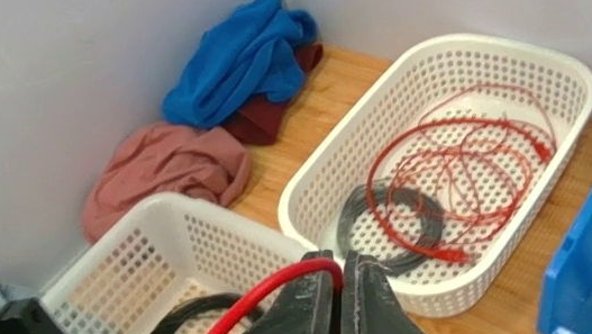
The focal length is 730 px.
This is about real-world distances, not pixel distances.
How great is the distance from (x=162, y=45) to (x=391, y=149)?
0.34 metres

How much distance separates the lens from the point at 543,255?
72.3cm

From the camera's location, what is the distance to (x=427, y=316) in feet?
2.29

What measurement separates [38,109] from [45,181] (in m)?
0.09

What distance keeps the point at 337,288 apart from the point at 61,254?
895 millimetres

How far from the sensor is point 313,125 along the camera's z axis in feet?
3.15

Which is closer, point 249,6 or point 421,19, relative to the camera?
point 421,19

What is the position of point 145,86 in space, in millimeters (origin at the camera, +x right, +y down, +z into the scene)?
(-196, -106, 970)

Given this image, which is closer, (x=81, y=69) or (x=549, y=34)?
(x=549, y=34)

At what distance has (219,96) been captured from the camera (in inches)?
36.80

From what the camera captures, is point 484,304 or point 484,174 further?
point 484,174

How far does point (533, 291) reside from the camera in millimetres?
697

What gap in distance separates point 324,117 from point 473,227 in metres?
0.28

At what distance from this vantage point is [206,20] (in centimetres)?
101.6

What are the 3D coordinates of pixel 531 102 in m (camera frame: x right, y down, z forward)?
(0.281, -0.076, 0.846)

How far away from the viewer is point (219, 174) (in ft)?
2.90

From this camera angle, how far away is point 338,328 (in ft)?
0.34

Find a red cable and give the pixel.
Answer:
[260, 290]
